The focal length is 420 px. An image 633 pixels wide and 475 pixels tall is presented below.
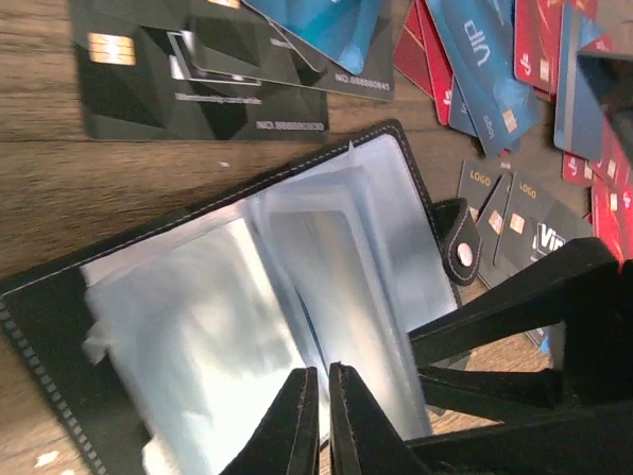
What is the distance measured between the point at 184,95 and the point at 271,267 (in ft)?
0.21

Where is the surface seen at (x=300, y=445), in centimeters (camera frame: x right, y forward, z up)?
(-0.2, 6.2, -3.1)

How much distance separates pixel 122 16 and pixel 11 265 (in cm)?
8.0

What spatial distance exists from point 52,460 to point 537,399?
0.496 ft

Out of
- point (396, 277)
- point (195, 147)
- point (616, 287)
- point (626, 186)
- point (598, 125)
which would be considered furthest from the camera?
point (626, 186)

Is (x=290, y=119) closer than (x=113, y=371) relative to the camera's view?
No

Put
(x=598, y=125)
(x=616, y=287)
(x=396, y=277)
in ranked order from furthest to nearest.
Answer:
(x=598, y=125), (x=396, y=277), (x=616, y=287)

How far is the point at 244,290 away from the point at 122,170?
53 millimetres

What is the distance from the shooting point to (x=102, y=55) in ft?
0.41

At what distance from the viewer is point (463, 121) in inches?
7.88

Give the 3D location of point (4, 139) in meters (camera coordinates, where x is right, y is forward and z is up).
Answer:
(-0.085, 0.113, 0.027)

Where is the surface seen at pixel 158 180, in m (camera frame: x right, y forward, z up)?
(-0.050, 0.133, 0.018)

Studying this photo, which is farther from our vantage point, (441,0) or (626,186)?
(626,186)

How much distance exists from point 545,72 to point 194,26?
19.4 cm

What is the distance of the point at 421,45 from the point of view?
0.19 m

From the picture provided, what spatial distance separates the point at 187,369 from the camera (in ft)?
0.43

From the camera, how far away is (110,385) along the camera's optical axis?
0.12m

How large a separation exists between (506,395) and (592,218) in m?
0.18

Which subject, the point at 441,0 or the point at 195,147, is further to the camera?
the point at 441,0

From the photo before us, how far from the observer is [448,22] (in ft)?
0.63

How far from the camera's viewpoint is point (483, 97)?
206 mm

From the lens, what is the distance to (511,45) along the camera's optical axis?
0.708 feet

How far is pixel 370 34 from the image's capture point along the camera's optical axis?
171 mm
